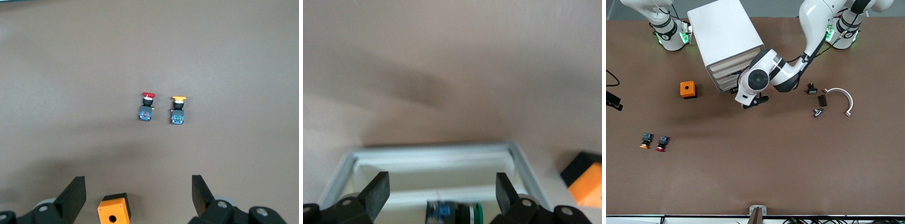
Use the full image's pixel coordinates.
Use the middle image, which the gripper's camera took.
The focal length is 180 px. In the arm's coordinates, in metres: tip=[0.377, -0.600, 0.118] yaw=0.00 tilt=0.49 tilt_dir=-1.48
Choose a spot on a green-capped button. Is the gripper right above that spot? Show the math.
Green-capped button: pixel (457, 212)
Going straight down, the gripper lands at: (442, 109)
Gap right in the picture ≈ 0.016 m
Gap up in the picture ≈ -0.108 m
Picture right, in the arm's axes = (cos(yaw), sin(yaw)) = (cos(0.00), sin(0.00)) = (1.000, 0.000)
Picture up, in the arm's axes = (-sin(yaw), cos(yaw)) = (0.000, 1.000)
Move = gap right * picture right + gap up * picture up = 0.016 * (1.000, 0.000) + (-0.108) * (0.000, 1.000) = (0.016, -0.108) m
Target = tip + move = (0.377, -0.600) + (0.016, -0.108) = (0.393, -0.708) m
Length of the move = sqrt(0.016^2 + (-0.108)^2) = 0.109 m
Lined up (within 0.02 m)? 0.109 >= 0.02, so no
